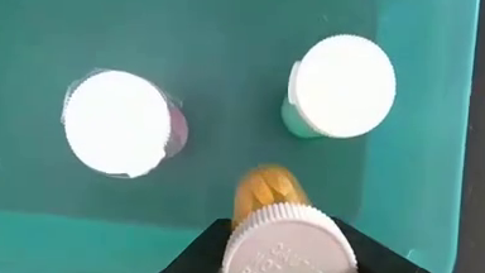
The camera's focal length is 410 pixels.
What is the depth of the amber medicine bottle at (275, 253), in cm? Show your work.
True size ≈ 2.3 cm
Endpoints: (228, 245), (355, 269)
Size in pixels = √((355 − 228)² + (269 − 245)²) = 129 px
Distance from the camera = focal length × true size / size in pixels = 410 × 2.3 / 129 = 7.3 cm
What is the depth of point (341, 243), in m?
0.073
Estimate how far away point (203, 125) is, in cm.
16.1
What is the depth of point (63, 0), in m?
0.159
